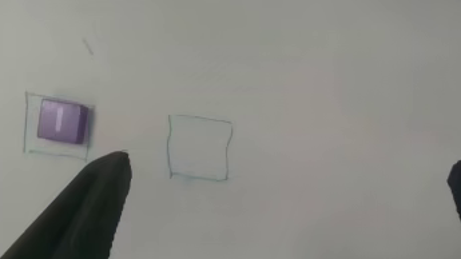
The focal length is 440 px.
Q1. Tell me the width of the square near (x=201, y=135) in the real world.
(A) 4.7 cm
(B) 6.7 cm
(C) 9.6 cm
(D) 13.7 cm
A1. A

Q2. Along the viewing direction, how far away is the square near (x=201, y=135)?
(A) 15.6 cm
(B) 34.3 cm
A2. B

